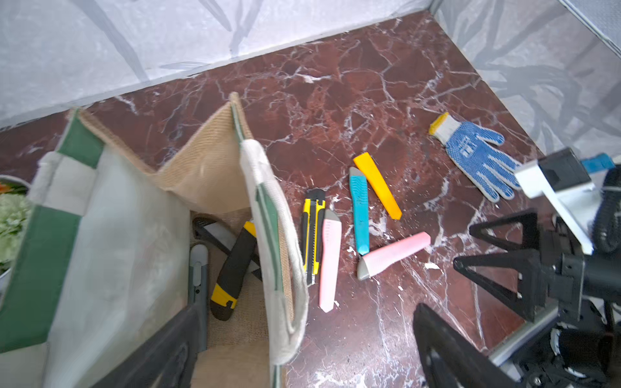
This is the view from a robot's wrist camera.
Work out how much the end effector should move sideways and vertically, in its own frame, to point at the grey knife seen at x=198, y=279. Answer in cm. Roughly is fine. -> left by 17 cm, then down by 18 cm
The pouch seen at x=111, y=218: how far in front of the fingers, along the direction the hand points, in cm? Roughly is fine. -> ~11 cm
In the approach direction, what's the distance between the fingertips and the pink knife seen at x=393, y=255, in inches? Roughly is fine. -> ~9 in
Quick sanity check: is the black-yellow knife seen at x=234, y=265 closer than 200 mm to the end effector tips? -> no
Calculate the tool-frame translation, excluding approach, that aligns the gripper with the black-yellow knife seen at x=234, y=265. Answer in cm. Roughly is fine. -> left by 12 cm, then down by 16 cm
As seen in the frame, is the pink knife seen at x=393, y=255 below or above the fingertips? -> above
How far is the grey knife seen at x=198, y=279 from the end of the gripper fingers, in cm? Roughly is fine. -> ~31 cm
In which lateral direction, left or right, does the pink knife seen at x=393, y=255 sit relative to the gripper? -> right
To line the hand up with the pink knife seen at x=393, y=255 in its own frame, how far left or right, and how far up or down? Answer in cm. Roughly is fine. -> right by 15 cm, then down by 18 cm
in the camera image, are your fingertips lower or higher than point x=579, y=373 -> higher
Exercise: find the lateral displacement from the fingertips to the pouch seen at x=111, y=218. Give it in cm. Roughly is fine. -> left by 18 cm
